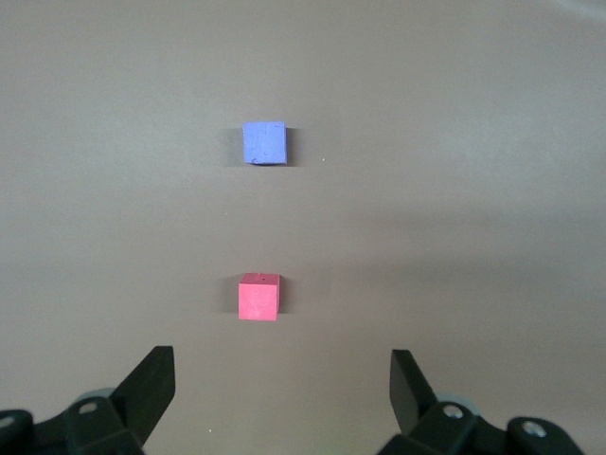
> Suppose the image is a map with north at the bottom. Is the pinkish-red cube at (258, 298) north of the purple-blue cube at (264, 144)?
yes
> If y counts upward from the bottom of the image, does max(y of the purple-blue cube at (264, 144), y of the pinkish-red cube at (258, 298)) equal the y of the purple-blue cube at (264, 144)?
yes
